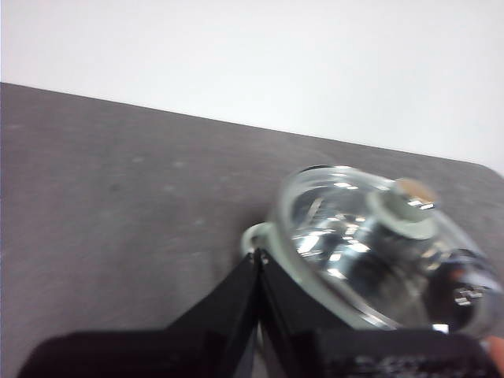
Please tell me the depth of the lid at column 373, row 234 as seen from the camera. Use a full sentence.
The distance from the camera to the lid at column 373, row 234 comes out to 15.6 inches.
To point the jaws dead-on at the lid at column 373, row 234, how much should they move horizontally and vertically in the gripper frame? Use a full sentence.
The gripper should go 5.0 inches to the right and 4.5 inches down.
